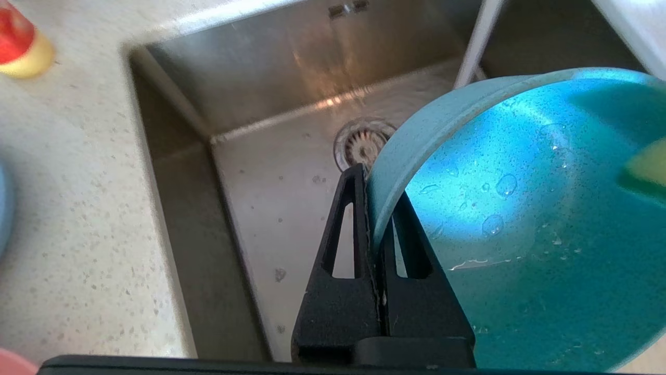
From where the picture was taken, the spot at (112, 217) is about 0.28 metres away.
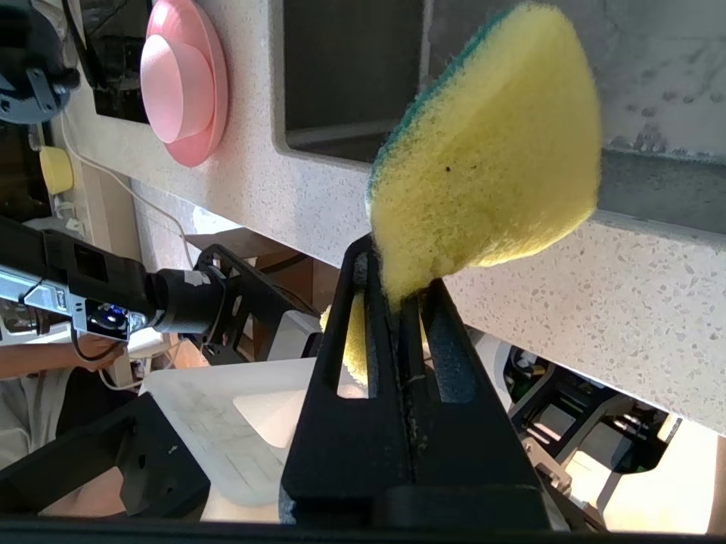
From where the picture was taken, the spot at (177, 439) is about 0.29 metres away.
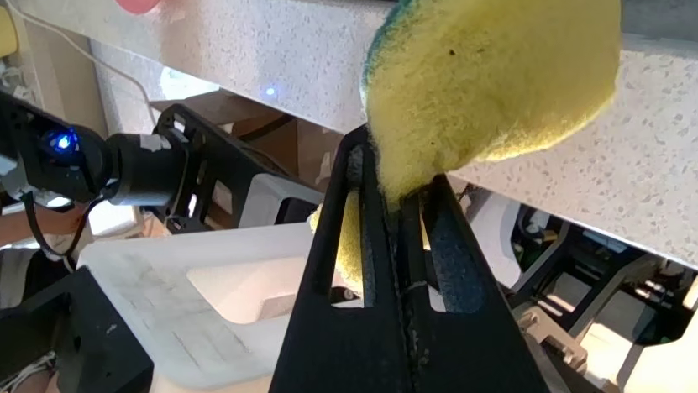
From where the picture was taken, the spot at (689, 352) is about 0.92 metres away.
